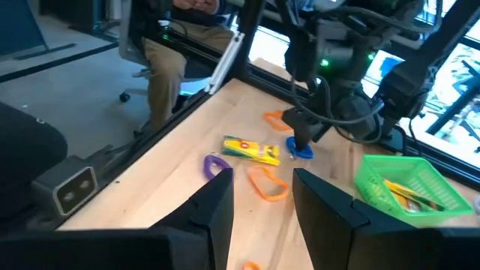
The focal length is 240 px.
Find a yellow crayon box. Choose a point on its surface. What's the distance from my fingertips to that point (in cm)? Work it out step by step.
Where the fingertips would meet: pixel (268, 175), depth: about 10.9 cm
Yellow crayon box: pixel (238, 147), depth: about 39.3 cm
Ahead = object depth - fingertip depth = 39.3 - 10.9 = 28.4 cm
Right of the fingertips: about -2.1 cm
Down from the fingertips: about 0.2 cm
Straight-line distance = sqrt(ahead^2 + right^2 + down^2) = sqrt(28.4^2 + (-2.1)^2 + 0.2^2) = 28.5 cm
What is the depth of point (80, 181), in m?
0.248
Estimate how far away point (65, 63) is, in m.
1.785
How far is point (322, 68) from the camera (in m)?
0.309
